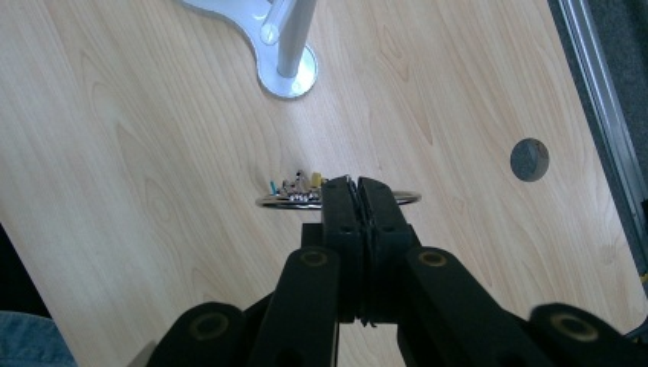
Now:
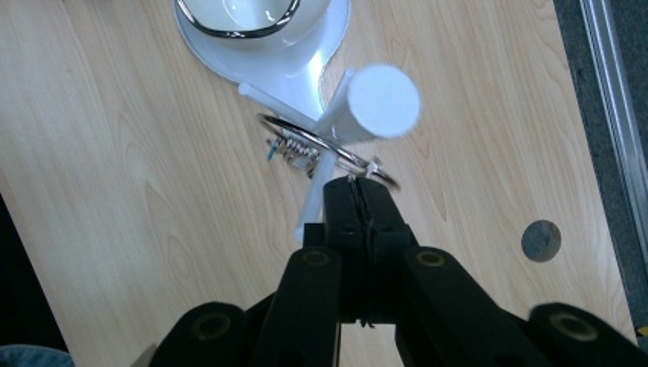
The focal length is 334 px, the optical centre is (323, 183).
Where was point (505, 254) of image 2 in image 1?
[495, 175]
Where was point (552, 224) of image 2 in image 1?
[538, 141]
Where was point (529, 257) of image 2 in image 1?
[519, 177]
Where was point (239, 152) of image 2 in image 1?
[212, 85]
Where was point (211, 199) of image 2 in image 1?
[187, 136]
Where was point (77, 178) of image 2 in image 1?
[40, 122]
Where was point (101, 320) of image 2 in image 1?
[80, 273]
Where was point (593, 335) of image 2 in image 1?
on the gripper
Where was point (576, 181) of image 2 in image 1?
[558, 96]
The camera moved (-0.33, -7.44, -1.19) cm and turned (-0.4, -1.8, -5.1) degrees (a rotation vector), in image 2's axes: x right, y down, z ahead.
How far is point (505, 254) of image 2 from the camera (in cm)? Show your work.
Same point in image 1: (495, 175)
Lens distortion: small
With the camera's turn undone = (495, 175) rotated by (0.4, 1.8, 5.1) degrees = (509, 189)
Parallax in y = 189 - 254 = -65 px
Pixels from centre = 189 - 183 = 6 px
Depth = (focal length * move down - pixels from centre * move ahead) / parallax = (334 * (-7.44) - 6 * (-1.19)) / (-65) = (-2484.96 - (-7.14)) / (-65) = -2477.82 / (-65) = 38.1 cm
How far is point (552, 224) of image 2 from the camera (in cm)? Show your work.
Same point in image 1: (538, 141)
Lens distortion: small
With the camera's turn undone = (538, 141) rotated by (0.4, 1.8, 5.1) degrees = (556, 158)
Parallax in y = 158 - 224 = -66 px
Pixels from centre = 158 - 183 = -25 px
Depth = (focal length * move down - pixels from centre * move ahead) / parallax = (334 * (-7.44) - (-25) * (-1.19)) / (-66) = (-2484.96 - 29.75) / (-66) = -2514.71 / (-66) = 38.1 cm
